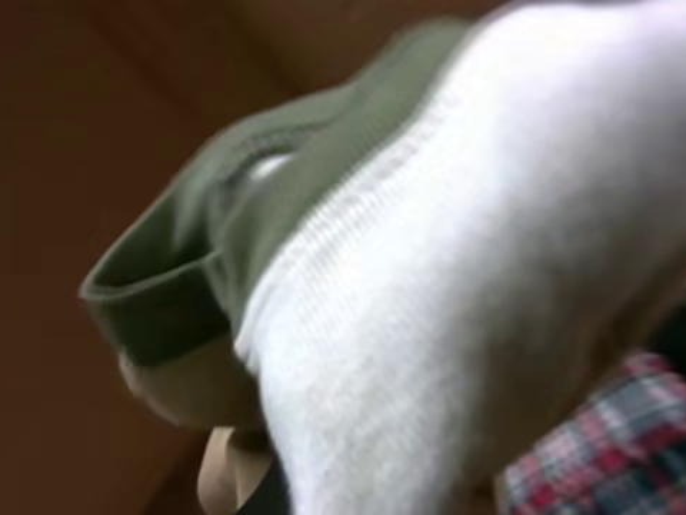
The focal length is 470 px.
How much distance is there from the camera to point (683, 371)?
0.844ft

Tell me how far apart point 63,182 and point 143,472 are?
0.369 metres

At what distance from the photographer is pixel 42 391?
52.2 cm

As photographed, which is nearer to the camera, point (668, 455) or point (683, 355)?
point (668, 455)

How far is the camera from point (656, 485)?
0.220 meters

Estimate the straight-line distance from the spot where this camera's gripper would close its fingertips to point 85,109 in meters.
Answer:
0.531

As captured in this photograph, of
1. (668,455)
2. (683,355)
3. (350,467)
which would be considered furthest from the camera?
(683,355)

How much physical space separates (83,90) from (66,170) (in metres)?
0.087

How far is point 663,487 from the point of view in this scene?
0.717ft

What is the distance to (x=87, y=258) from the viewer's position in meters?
0.527

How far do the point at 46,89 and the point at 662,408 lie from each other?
58.7cm

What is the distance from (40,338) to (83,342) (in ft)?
0.136

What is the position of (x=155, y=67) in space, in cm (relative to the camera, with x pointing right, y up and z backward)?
(-21.3, 21.5, -53.5)

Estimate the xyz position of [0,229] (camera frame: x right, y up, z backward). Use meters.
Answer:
(-0.345, 0.028, -0.480)

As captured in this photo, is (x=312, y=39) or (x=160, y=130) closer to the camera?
(x=312, y=39)

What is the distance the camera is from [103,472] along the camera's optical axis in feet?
1.870

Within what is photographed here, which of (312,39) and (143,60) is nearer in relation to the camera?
(312,39)

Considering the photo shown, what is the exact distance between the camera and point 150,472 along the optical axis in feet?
1.974

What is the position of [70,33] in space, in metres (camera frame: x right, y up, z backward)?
(-0.280, 0.231, -0.487)

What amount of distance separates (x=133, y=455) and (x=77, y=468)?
60mm

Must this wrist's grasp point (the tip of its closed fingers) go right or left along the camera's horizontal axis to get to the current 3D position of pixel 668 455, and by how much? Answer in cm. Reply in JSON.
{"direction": "right", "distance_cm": 15.9}

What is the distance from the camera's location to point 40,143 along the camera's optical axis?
0.488m

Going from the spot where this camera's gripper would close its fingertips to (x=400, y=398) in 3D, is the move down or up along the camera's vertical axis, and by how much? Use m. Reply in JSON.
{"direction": "up", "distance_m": 0.017}

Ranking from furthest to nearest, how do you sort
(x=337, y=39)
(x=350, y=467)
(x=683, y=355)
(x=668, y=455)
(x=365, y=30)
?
(x=337, y=39), (x=365, y=30), (x=683, y=355), (x=668, y=455), (x=350, y=467)

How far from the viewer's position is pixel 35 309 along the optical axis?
506 mm

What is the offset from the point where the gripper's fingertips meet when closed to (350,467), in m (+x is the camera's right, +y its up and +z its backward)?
(-0.002, 0.009, 0.039)

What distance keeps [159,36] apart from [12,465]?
501 mm
